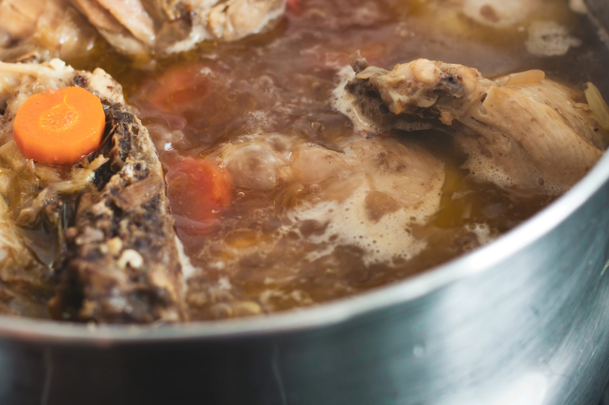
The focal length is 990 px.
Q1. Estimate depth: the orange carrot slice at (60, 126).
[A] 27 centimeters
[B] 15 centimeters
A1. [A] 27 centimeters

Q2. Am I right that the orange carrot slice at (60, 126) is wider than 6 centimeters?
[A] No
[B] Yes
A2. [A] No

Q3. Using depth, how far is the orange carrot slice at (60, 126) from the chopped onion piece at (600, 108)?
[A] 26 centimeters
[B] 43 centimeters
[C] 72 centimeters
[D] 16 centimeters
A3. [D] 16 centimeters

